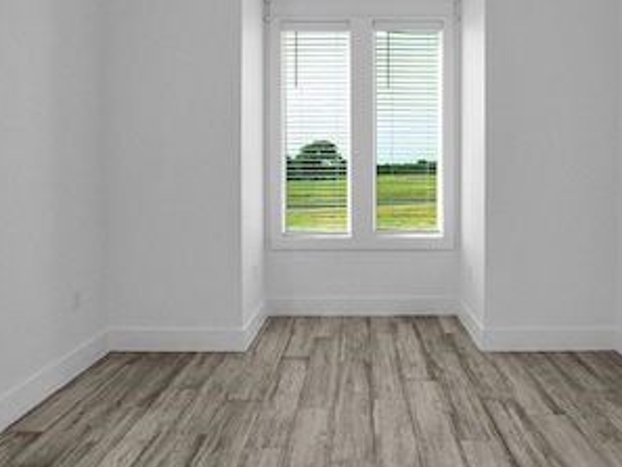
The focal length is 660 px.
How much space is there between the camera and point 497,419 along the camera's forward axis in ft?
9.52

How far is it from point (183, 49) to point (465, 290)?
97.7 inches

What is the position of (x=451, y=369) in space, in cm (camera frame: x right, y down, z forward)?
(78, 74, 364)

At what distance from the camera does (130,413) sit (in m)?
3.09

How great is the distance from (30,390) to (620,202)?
332 cm

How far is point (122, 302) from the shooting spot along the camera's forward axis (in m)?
4.13

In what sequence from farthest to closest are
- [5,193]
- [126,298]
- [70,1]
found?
1. [126,298]
2. [70,1]
3. [5,193]

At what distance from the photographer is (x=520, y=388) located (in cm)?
331

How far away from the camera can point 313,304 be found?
16.2 feet

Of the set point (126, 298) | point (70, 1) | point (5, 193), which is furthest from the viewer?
point (126, 298)

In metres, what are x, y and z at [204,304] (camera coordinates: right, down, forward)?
(-0.63, 0.42, 4.09)

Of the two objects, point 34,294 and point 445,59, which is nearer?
point 34,294

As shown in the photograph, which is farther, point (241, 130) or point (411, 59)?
point (411, 59)

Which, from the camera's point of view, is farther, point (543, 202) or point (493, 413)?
point (543, 202)

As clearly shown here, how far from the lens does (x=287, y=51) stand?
16.0ft

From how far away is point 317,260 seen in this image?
4.94 metres

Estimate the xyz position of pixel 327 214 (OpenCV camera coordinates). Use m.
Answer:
(0.14, -0.15, 4.99)

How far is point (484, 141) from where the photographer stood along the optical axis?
3.91 meters

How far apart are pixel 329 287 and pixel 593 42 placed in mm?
2482

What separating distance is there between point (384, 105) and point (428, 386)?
7.55ft

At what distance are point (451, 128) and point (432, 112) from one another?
200 millimetres

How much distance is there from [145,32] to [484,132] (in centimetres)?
214

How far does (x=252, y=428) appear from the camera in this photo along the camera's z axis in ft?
9.44
